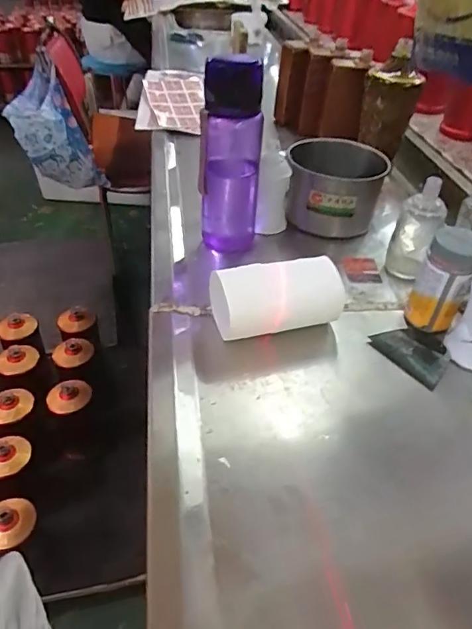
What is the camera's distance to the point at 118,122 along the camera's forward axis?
177.8cm

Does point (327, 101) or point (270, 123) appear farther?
point (270, 123)

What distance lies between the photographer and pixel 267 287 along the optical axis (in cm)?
52.2

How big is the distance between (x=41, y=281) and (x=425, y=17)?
4.743 ft

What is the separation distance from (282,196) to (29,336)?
2.464 feet

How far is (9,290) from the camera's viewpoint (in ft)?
5.387

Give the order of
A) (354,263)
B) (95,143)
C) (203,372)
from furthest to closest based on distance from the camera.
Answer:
(95,143) > (354,263) > (203,372)

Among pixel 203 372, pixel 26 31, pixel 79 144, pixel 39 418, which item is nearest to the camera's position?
pixel 203 372

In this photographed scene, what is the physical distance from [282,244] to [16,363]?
0.681 metres

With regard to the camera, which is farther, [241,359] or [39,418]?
[39,418]

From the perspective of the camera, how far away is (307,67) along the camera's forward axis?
96.1 cm

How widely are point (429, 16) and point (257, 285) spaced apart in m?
0.277

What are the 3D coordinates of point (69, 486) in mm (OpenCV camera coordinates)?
(-338, 350, 1018)

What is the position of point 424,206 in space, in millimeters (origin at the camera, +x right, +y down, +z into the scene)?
(224, -128, 596)

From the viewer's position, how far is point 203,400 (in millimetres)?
460

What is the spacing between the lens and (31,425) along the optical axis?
3.477 ft

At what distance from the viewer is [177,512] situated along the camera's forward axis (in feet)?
1.191

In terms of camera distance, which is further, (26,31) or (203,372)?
(26,31)

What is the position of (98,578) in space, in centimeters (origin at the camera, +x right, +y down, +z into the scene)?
(-24.0, 46.2, 87.5)

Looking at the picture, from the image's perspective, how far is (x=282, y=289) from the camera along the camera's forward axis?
522mm

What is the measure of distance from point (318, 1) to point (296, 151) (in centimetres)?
167.8

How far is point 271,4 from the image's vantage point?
2072 mm

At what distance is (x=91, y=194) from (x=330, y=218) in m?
1.693
